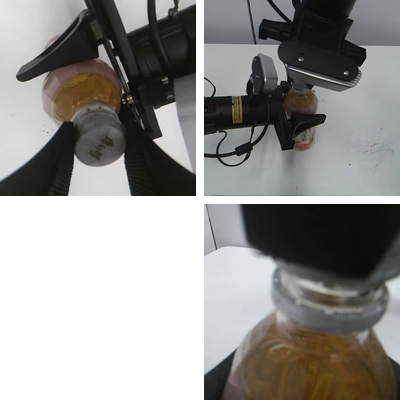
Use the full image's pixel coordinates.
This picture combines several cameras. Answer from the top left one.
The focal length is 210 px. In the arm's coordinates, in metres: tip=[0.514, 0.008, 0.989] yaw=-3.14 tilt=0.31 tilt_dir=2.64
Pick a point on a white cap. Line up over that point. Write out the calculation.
White cap: pixel (100, 143)
Going straight down, the gripper lands at: (100, 138)
Error right in the picture ≈ -0.002 m
Error up in the picture ≈ 0.005 m (as if seen from straight overhead; perspective puts the point's pixel below the landing spot)
Picture right, in the arm's axes = (cos(yaw), sin(yaw)) = (cos(-3.14), sin(-3.14)) = (-1.000, -0.002)
Picture up, in the arm's axes = (-sin(yaw), cos(yaw)) = (0.002, -1.000)
Move = error right × picture right + error up × picture up = -0.002 × (-1.000, -0.002) + 0.005 × (0.002, -1.000) = (0.002, -0.005) m
Goal = tip + move = (0.514, 0.008) + (0.002, -0.005) = (0.516, 0.003) m
Length of the move = √(0.002² + (-0.005)²) = 0.005 m
Lined up before the move (within 0.02 m)? 0.005 < 0.02, so yes
